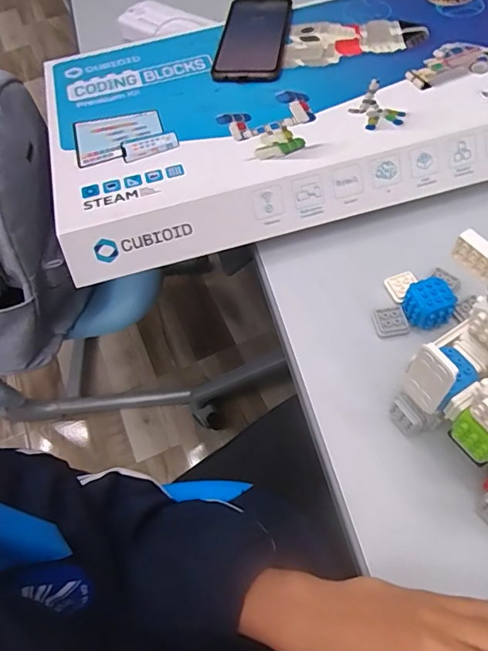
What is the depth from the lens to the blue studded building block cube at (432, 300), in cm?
40.2
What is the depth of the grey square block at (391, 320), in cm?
41.6
